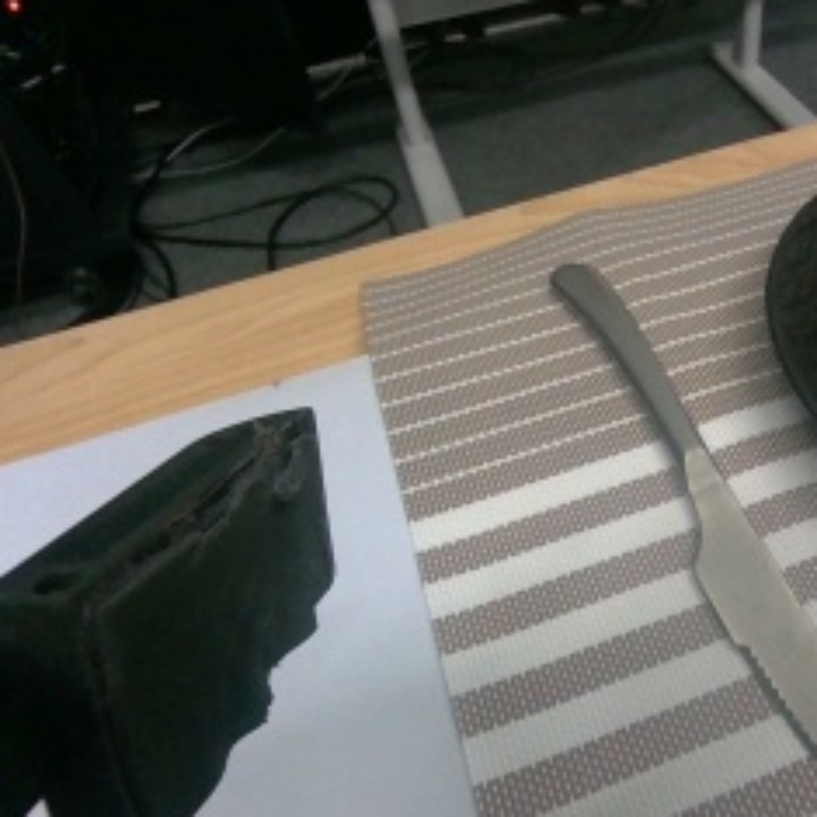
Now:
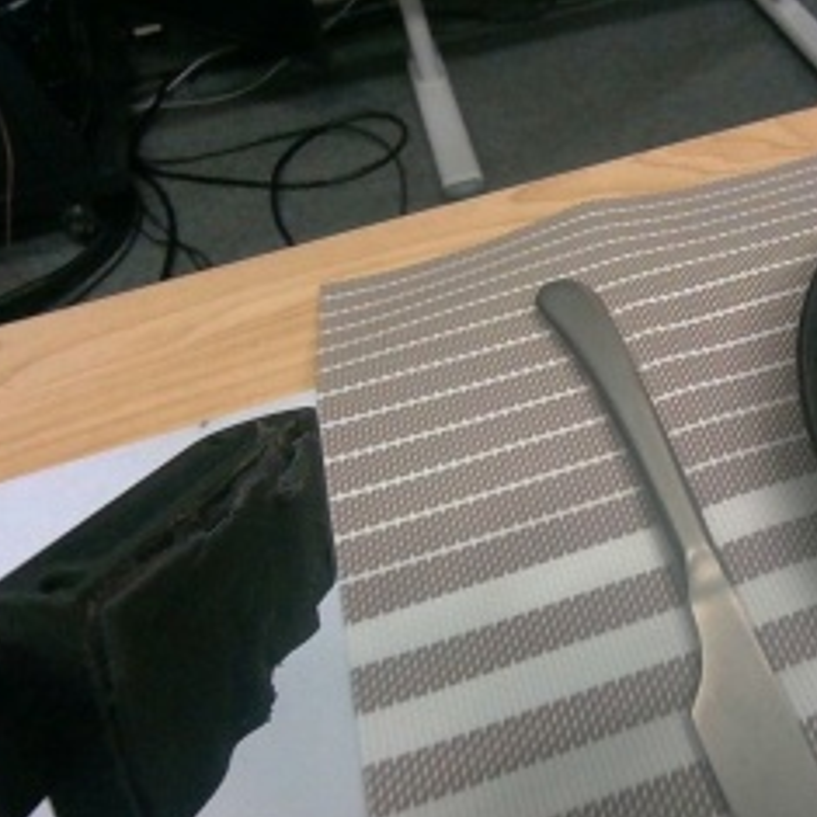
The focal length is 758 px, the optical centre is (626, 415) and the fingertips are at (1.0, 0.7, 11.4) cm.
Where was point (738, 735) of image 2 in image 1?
[732, 581]
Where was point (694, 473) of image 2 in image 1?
[688, 400]
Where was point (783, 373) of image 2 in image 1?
[760, 326]
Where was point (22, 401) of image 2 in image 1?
[110, 381]
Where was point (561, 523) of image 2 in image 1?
[581, 442]
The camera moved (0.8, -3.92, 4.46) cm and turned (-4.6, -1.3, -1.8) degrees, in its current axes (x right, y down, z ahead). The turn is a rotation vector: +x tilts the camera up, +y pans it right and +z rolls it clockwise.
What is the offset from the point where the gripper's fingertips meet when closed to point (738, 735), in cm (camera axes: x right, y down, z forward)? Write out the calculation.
Match in image 1: (732, 581)
Lens distortion: small
Without the rotation = (732, 581) rotated by (4.6, 1.3, 1.8) degrees = (744, 522)
Parallax in y = 522 - 735 = -213 px
Pixels from centre = 522 - 415 = 107 px
Depth = (focal length × move down - pixels from centre × move ahead) / parallax = (758 × (-3.92) - 107 × 4.46) / (-213) = (-2971.36 - 477.22) / (-213) = -3448.58 / (-213) = 16.2 cm
Right of the camera = (x - centre x) × depth / focal length = (738 - 626) × 16.2 / 758 = 2.4 cm
Down from the camera = (y - centre y) × depth / focal length = (735 - 415) × 16.2 / 758 = 6.8 cm
From the fingertips = (right, down, depth) - fingertips = (2.4, 6.8, 16.2) - (1.0, 0.7, 11.4) = (1.4, 6.1, 4.8) cm
Between the fingers? no
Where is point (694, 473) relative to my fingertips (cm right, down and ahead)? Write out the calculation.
Match in image 1: (688, 400)
Lens distortion: small
Without the rotation = (688, 400) rotated by (4.6, 1.3, 1.8) degrees = (707, 341)
Parallax in y = 341 - 473 = -132 px
Pixels from centre = 341 - 415 = -74 px
Depth = (focal length × move down - pixels from centre × move ahead) / parallax = (758 × (-3.92) - (-74) × 4.46) / (-132) = (-2971.36 - (-330.04)) / (-132) = -2641.32 / (-132) = 20.0 cm
Right of the camera = (x - centre x) × depth / focal length = (694 - 626) × 20.0 / 758 = 1.8 cm
Down from the camera = (y - centre y) × depth / focal length = (473 - 415) × 20.0 / 758 = 1.5 cm
From the fingertips = (right, down, depth) - fingertips = (1.8, 1.5, 20.0) - (1.0, 0.7, 11.4) = (0.8, 0.8, 8.6) cm
Between the fingers? no
